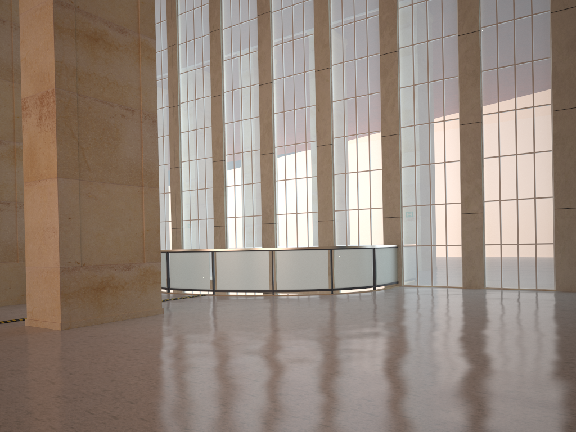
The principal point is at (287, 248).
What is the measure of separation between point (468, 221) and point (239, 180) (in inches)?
470

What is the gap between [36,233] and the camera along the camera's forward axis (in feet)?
39.3

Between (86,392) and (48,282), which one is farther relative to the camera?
(48,282)

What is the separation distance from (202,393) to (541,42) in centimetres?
1822

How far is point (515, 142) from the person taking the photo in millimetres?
18639

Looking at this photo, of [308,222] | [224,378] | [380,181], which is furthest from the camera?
[308,222]

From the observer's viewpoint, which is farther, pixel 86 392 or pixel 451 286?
pixel 451 286

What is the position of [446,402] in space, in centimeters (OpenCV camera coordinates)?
(183, 178, 576)

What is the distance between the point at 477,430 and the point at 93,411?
13.7ft

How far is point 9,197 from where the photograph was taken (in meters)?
17.0

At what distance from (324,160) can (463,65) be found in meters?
7.00

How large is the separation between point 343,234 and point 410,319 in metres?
11.0

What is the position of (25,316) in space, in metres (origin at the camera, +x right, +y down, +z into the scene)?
(-7.42, 1.91, 14.05)

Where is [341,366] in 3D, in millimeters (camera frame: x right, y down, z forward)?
(807, 1788, 7554)

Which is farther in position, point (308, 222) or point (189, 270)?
point (308, 222)

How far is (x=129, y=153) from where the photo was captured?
1316cm

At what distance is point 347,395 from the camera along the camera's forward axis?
241 inches

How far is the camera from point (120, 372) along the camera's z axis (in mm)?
7464

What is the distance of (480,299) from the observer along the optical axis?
1579 cm

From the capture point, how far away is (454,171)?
19.9 metres

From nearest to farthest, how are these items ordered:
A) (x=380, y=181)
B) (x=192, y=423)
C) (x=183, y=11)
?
(x=192, y=423)
(x=380, y=181)
(x=183, y=11)

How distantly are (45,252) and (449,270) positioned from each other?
1484cm

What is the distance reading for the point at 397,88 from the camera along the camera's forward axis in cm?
2103
